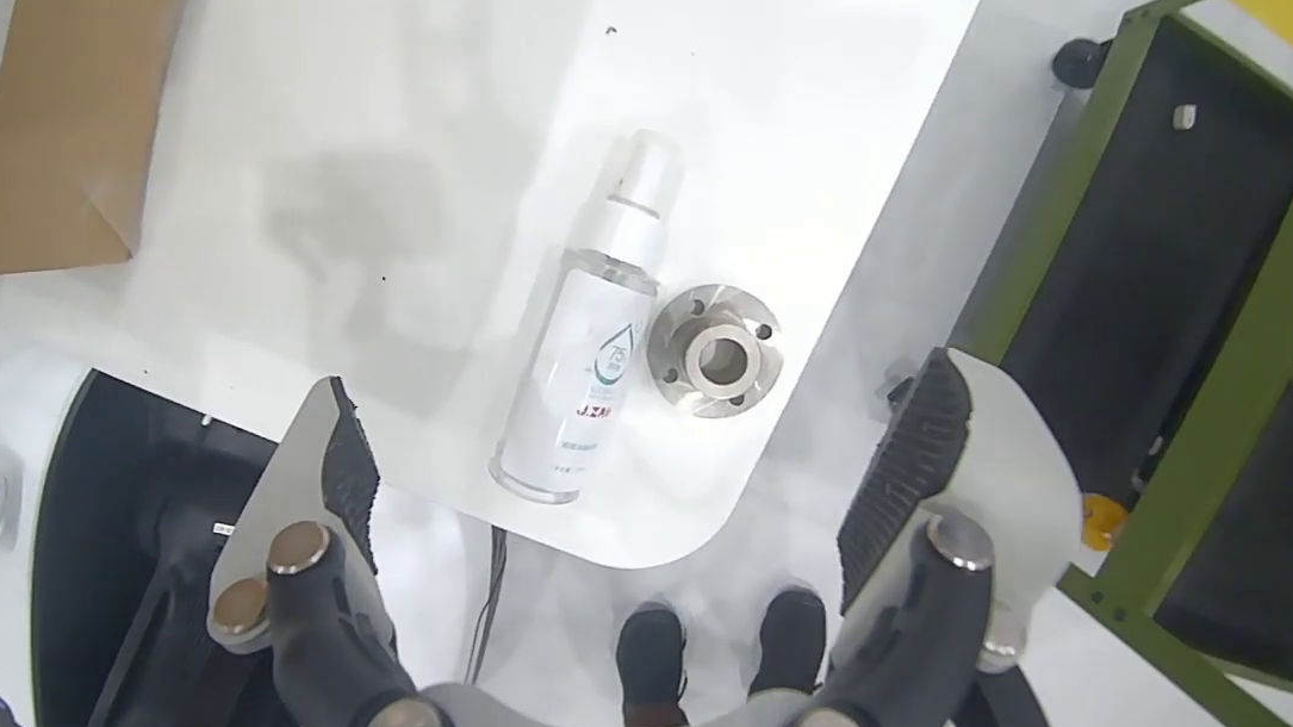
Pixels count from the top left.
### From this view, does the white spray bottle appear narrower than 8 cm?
yes

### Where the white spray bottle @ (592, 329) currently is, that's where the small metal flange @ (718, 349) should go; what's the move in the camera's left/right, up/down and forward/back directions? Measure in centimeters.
left by 4.9 cm, up by 0.7 cm and back by 1.7 cm

